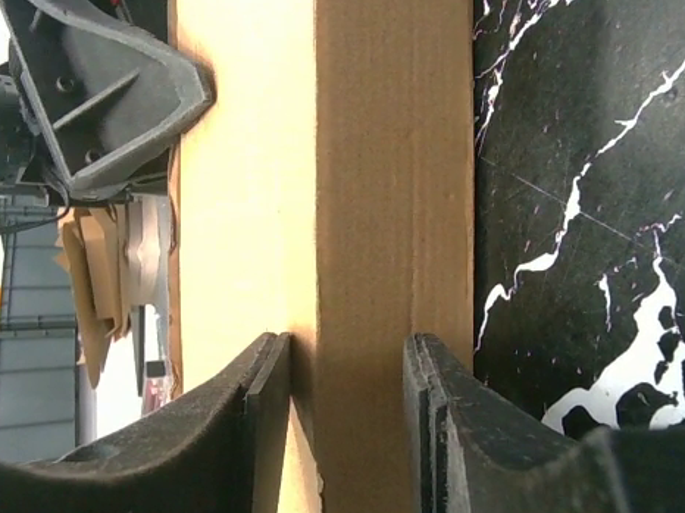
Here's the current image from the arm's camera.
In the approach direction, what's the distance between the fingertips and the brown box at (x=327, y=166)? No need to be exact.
0.02 m
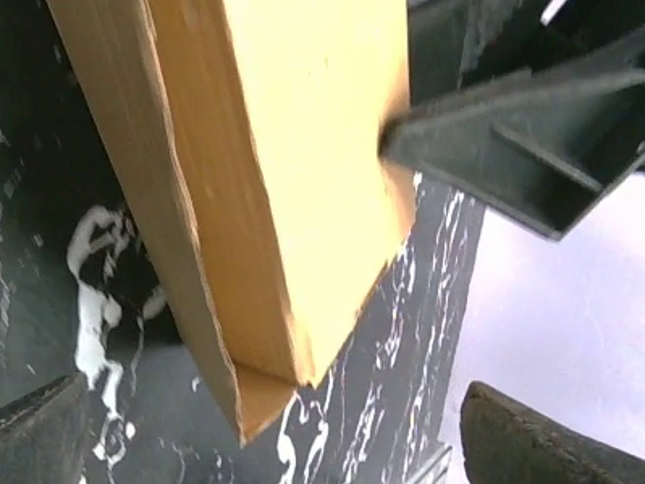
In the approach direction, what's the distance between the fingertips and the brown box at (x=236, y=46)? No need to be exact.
0.04 m
